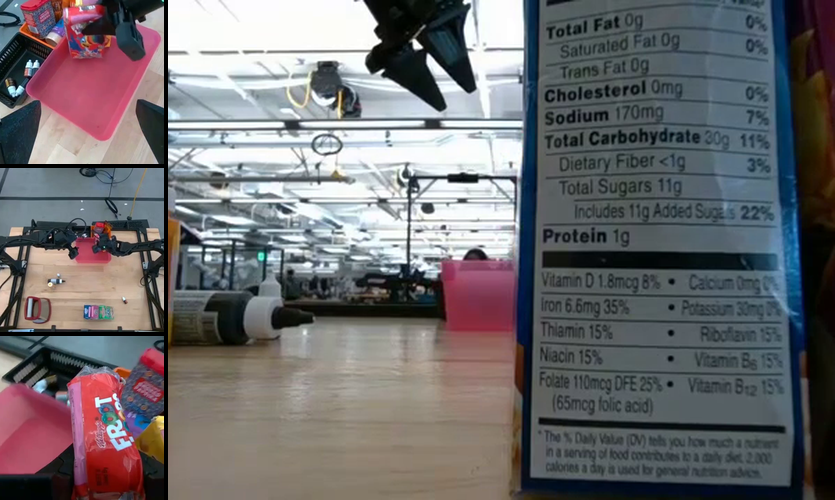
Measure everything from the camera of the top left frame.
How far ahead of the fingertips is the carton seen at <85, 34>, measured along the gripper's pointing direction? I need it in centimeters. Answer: The carton seen at <85, 34>: 20.0 cm.
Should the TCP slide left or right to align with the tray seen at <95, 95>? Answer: From what I can see, right.
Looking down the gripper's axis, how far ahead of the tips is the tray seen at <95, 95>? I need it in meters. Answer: 0.228 m in the pointing direction.
